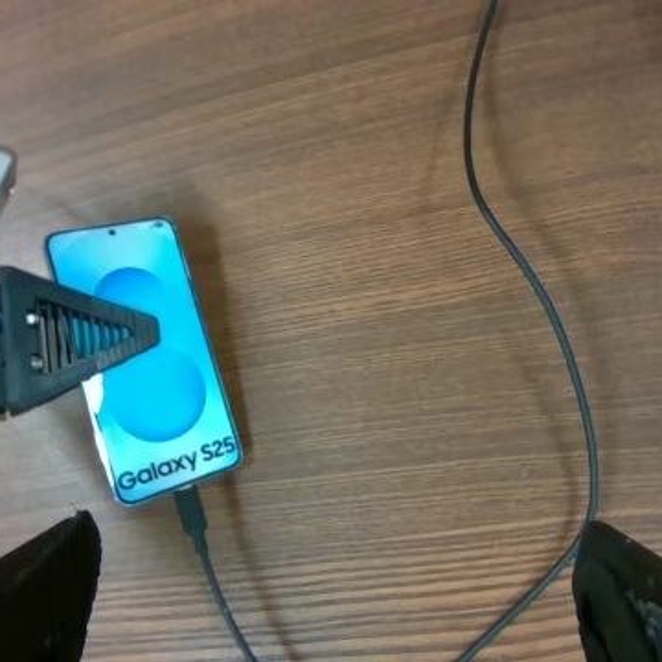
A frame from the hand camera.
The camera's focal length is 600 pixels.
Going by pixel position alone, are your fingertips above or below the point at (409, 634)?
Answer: above
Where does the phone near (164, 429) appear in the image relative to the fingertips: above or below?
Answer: above
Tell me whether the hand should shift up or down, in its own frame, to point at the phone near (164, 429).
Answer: down
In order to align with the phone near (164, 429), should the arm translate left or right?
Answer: left
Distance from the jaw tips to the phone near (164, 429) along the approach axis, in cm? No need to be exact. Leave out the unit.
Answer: 19
